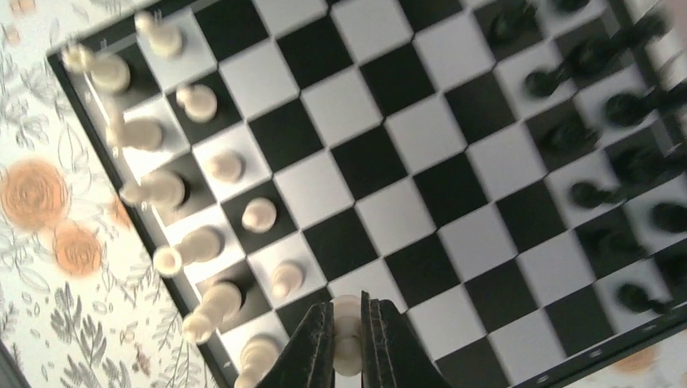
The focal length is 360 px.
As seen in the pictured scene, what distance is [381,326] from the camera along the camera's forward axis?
2.99 inches

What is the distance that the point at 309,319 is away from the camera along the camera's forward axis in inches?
3.16

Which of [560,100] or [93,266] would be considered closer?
[560,100]

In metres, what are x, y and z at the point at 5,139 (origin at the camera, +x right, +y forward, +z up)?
(-0.191, 0.202, 0.031)

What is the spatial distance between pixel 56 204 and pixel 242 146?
118 millimetres

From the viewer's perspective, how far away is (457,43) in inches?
7.19

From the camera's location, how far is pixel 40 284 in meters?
0.205

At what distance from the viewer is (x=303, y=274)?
187 millimetres

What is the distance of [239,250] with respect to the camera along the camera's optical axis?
187mm

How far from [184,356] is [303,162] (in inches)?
5.28

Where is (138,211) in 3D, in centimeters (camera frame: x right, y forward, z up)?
(-10.7, 18.7, -0.9)

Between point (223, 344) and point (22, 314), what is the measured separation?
124 millimetres

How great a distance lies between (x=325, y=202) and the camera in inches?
7.31

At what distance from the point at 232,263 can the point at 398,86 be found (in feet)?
0.414

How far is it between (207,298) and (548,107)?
20.0 cm

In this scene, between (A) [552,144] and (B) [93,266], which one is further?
(B) [93,266]

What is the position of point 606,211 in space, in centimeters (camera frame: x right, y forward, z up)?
(13.9, 18.6, -0.9)

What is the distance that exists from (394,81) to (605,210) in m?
0.131

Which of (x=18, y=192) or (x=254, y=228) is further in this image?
(x=18, y=192)

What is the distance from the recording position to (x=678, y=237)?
18.6 centimetres

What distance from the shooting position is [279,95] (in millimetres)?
184
